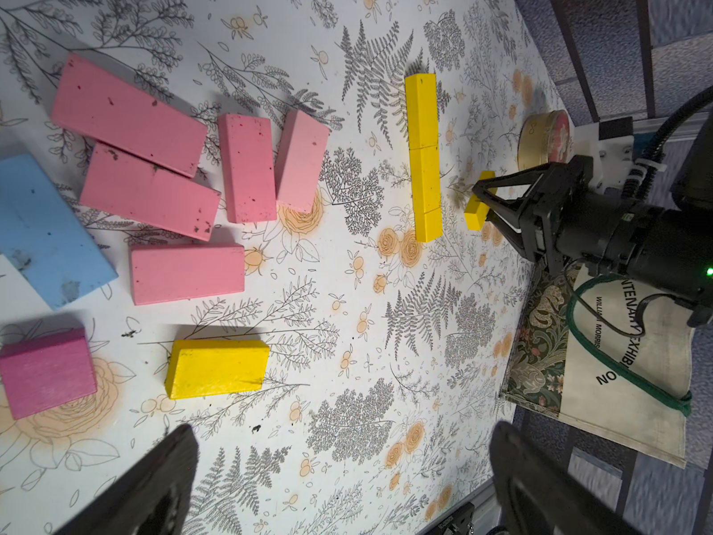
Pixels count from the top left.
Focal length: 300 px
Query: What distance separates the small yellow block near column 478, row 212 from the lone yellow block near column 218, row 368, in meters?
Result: 0.301m
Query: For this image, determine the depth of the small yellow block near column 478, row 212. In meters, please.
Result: 0.348m
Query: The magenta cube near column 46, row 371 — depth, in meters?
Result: 0.131m
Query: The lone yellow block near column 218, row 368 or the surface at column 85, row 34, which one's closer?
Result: the surface at column 85, row 34
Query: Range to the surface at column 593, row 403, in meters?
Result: 0.517m
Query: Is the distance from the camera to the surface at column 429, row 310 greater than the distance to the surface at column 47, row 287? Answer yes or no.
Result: yes
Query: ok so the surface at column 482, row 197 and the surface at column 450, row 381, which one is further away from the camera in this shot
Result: the surface at column 450, row 381
